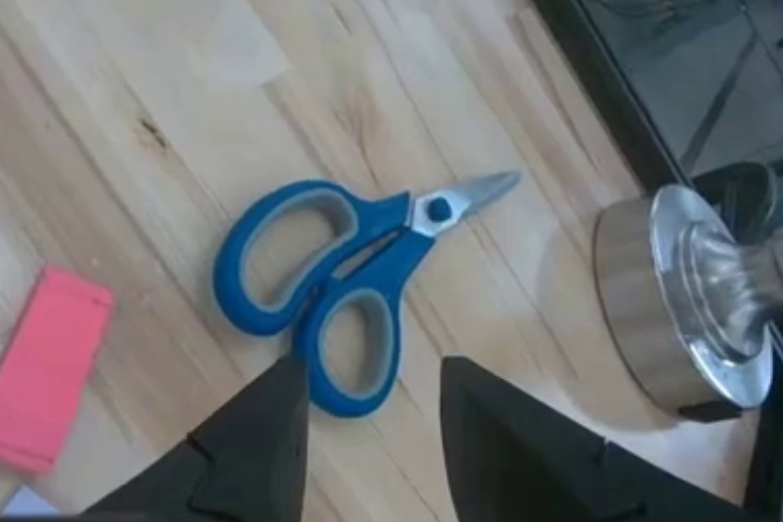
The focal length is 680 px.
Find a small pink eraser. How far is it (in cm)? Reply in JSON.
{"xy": [21, 423], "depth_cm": 15.3}
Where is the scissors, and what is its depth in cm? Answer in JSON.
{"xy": [408, 219], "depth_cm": 25.8}
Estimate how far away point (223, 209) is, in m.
0.216
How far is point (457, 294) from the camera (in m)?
0.277
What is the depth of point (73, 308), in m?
0.169
